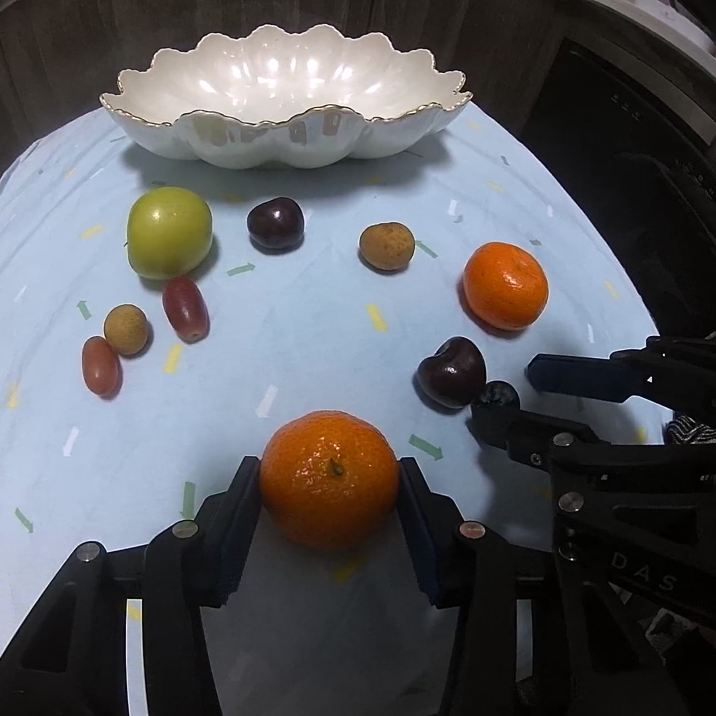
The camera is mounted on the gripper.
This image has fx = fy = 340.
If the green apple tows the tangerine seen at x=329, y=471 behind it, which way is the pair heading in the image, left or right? Left.
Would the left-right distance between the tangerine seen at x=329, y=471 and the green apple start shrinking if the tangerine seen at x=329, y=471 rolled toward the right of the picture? No.
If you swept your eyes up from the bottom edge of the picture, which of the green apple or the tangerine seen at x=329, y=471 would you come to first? The tangerine.
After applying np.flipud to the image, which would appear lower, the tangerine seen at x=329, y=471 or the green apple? The green apple.
